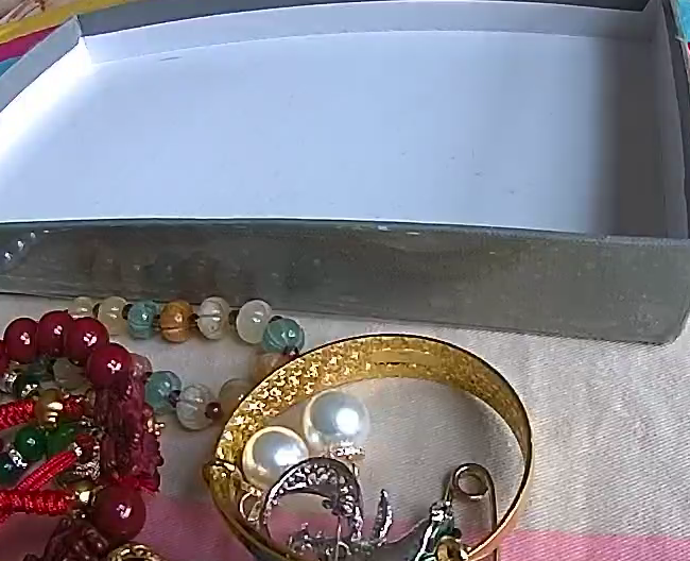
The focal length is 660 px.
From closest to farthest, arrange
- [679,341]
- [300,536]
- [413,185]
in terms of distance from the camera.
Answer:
[300,536], [679,341], [413,185]

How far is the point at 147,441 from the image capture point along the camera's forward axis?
5.11 inches

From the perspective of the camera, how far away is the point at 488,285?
0.447 ft

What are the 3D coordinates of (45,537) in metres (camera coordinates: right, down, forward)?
(-0.073, 0.054, 0.132)

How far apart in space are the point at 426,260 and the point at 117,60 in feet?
0.855

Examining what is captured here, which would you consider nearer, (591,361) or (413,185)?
(591,361)

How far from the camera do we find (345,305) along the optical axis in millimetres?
157

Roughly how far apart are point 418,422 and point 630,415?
0.145 feet

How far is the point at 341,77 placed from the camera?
248 millimetres

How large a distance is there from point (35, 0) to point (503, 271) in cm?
95.0

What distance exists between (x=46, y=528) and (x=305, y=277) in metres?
0.085

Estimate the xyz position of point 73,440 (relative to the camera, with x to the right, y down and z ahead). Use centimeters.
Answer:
(-6.3, 3.3, 13.6)

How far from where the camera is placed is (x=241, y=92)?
0.254 m

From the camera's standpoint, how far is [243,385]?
142 millimetres

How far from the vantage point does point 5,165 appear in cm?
26.5

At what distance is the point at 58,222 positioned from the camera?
0.172m

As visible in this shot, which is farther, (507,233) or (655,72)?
(655,72)

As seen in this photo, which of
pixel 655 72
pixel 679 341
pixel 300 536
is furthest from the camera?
pixel 655 72

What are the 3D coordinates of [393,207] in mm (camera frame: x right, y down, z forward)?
(13, -20, 182)

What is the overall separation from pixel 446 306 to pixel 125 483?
0.260ft

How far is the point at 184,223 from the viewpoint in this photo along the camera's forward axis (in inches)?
6.09

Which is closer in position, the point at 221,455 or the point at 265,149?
the point at 221,455

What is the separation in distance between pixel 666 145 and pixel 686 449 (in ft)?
0.313
